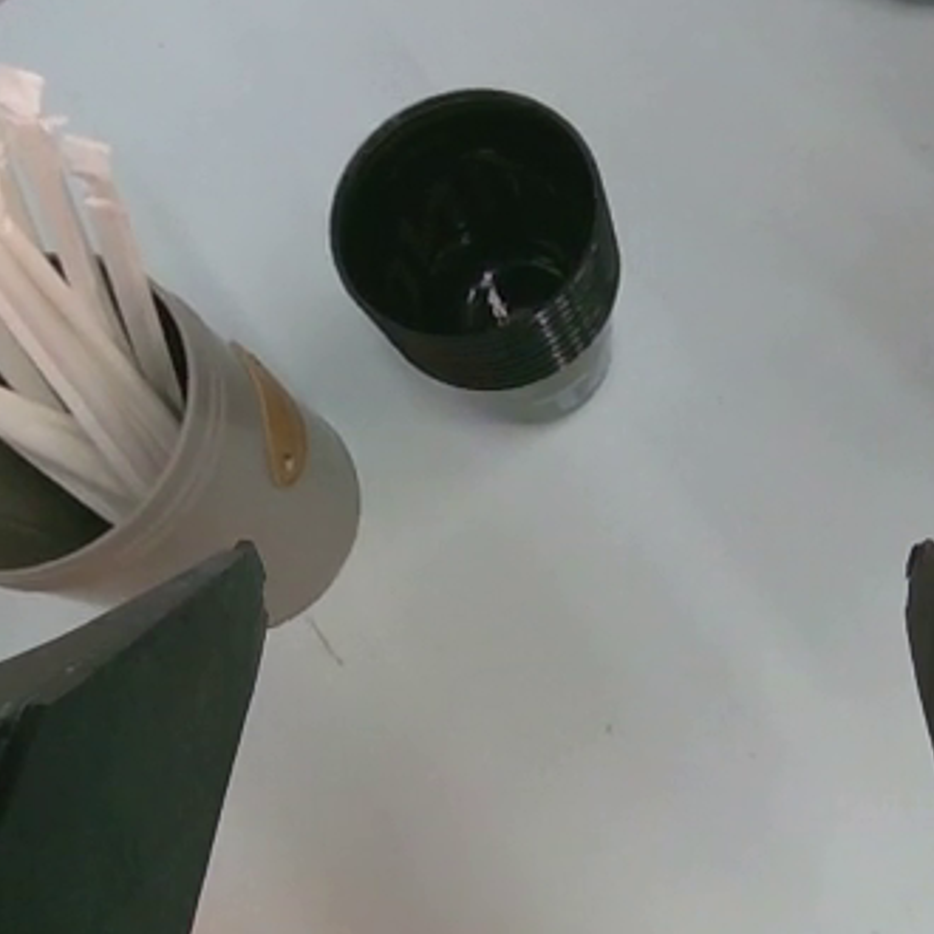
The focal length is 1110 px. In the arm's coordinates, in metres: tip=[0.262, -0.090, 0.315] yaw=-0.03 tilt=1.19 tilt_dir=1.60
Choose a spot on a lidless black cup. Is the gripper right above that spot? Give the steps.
Lidless black cup: pixel (474, 227)
Spot straight below the gripper: (697, 707)
Error right in the image ≈ -0.075 m
Error up in the image ≈ 0.173 m
Image right, in the arm's axes = (cos(yaw), sin(yaw)) = (cos(-0.03), sin(-0.03)) = (1.000, -0.030)
Image up, in the arm's axes = (-sin(yaw), cos(yaw)) = (0.030, 1.000)
Move = error right × image right + error up × image up = -0.075 × (1.000, -0.030) + 0.173 × (0.030, 1.000) = (-0.070, 0.175) m
Goal = tip + move = (0.262, -0.090) + (-0.070, 0.175) = (0.192, 0.085) m
Length of the move = √((-0.070)² + 0.175²) = 0.188 m
Lined up (within 0.02 m)? 0.188 ≥ 0.02, so no
